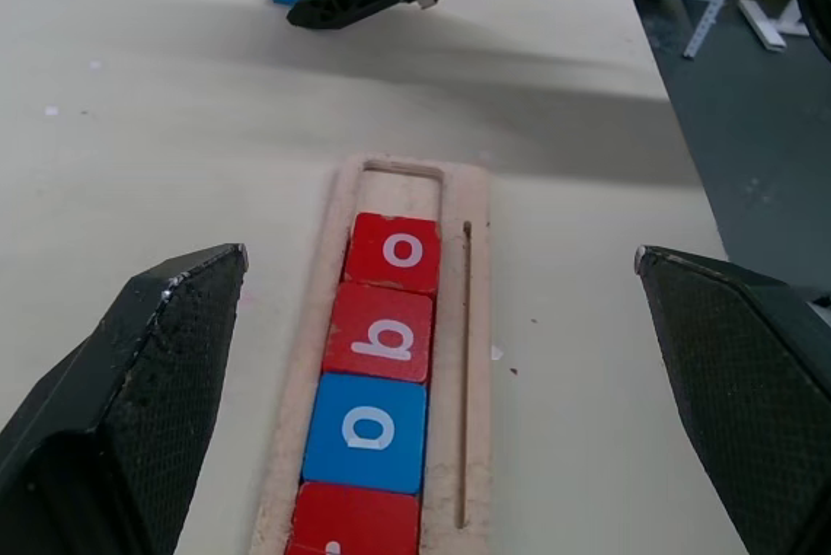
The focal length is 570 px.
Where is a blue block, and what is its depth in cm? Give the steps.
Pixel: (366, 442)
Edge pixels: (312, 424), (424, 440)
Span in pixels = sqrt((424 - 312)^2 + (440 - 424)^2) = 113 px
Real span ≈ 2.9 cm
Depth = focal length * real span / span in pixels = 570 * 2.9 / 113 = 14.6 cm
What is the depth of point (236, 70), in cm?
24.5
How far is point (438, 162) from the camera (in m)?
0.22
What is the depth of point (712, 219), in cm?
22.2
